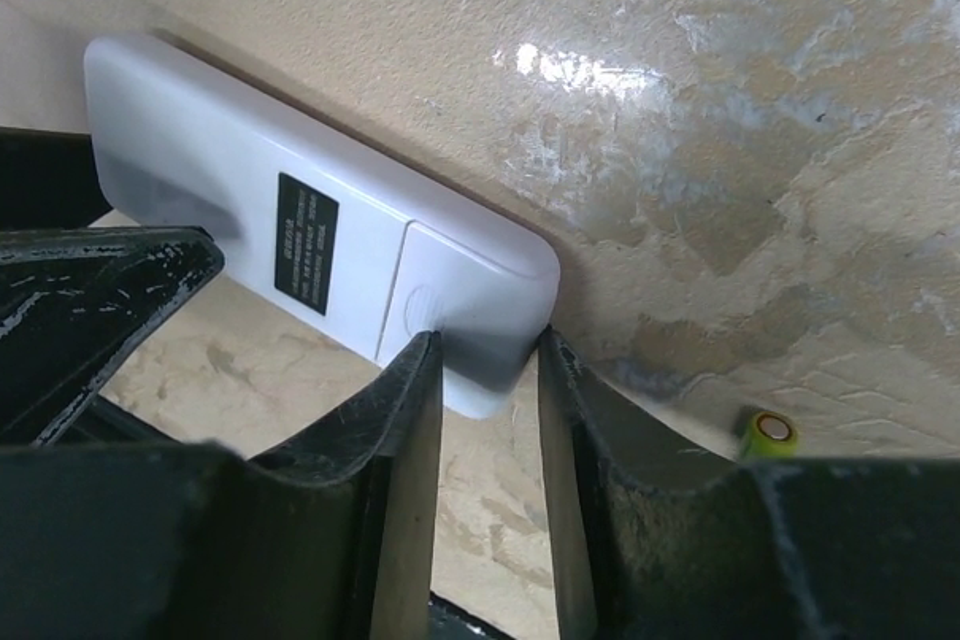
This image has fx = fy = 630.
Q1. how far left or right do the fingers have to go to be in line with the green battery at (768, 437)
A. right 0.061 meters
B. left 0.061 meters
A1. A

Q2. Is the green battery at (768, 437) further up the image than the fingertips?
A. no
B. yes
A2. A

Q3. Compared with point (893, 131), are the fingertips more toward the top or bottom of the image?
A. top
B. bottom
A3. B

